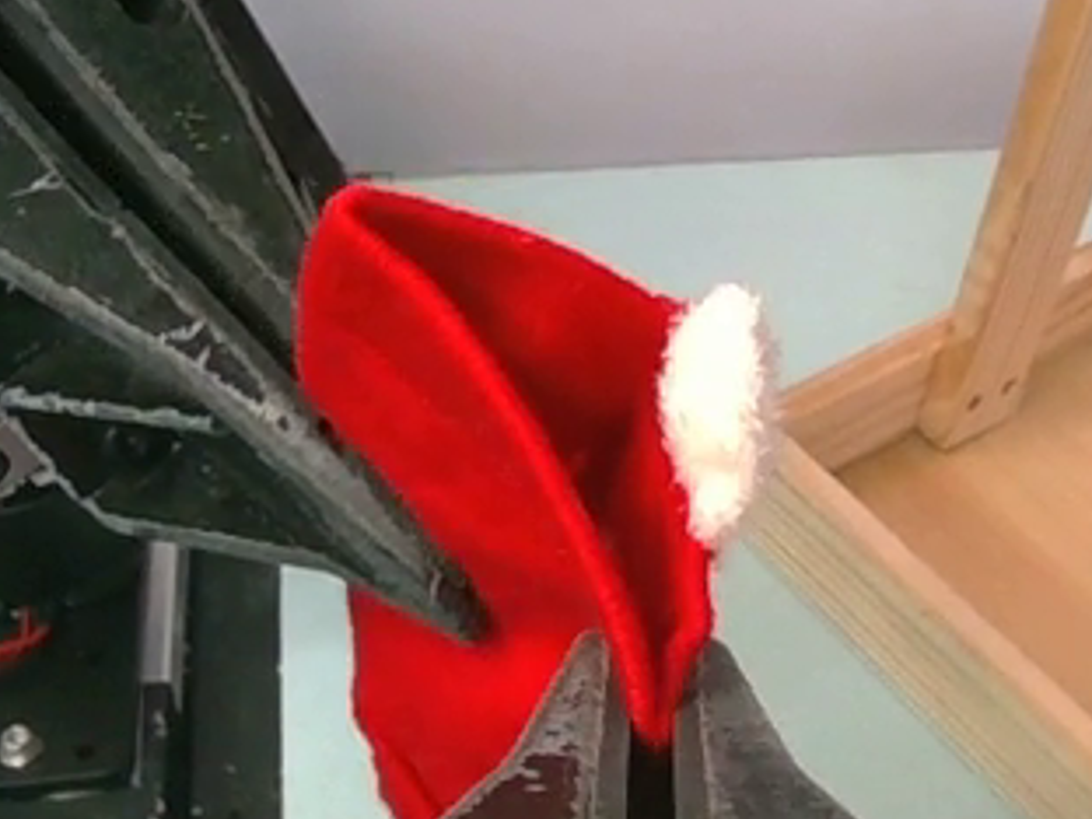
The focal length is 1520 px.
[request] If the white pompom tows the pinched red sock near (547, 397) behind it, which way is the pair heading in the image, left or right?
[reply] right
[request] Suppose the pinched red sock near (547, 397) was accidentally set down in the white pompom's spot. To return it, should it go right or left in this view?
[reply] left
